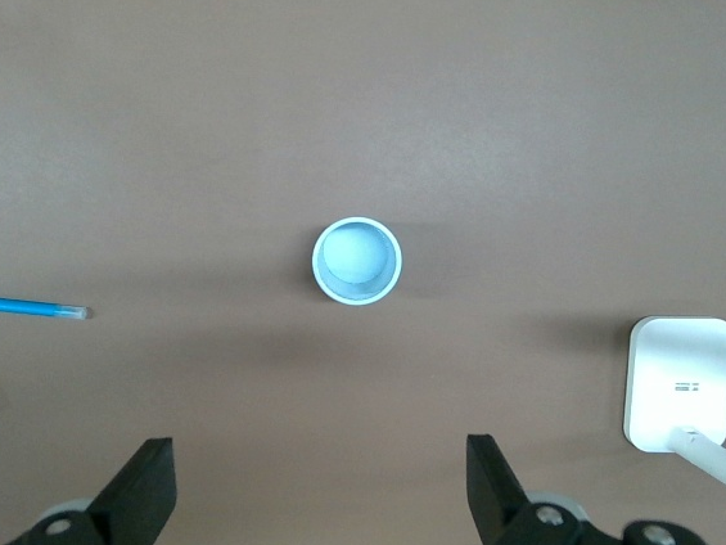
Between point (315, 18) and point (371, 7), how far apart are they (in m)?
0.066

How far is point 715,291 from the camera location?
60.4 centimetres

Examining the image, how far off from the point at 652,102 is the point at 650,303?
0.238 m

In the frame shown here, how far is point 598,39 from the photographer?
564 millimetres

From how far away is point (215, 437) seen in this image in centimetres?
62.6

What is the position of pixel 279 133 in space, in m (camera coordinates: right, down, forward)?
(-0.098, -0.163, 0.576)

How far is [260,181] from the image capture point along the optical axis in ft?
1.915

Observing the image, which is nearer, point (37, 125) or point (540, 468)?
point (37, 125)

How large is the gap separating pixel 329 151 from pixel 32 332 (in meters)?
0.431

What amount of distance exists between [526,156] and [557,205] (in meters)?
0.069

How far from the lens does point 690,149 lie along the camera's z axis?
1.907 ft

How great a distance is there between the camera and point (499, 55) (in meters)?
0.566

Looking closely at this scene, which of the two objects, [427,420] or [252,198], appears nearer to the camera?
[252,198]

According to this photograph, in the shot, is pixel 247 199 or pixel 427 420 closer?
pixel 247 199

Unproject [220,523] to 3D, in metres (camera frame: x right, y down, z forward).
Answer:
(-0.185, 0.326, 0.642)

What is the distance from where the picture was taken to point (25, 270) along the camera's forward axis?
23.47 inches

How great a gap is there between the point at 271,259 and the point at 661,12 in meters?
0.528

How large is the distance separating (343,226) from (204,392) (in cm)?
27.1

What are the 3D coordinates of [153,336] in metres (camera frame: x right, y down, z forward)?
(-0.259, 0.078, 0.608)

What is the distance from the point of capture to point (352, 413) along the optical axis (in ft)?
2.044

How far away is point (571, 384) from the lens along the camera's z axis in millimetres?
619
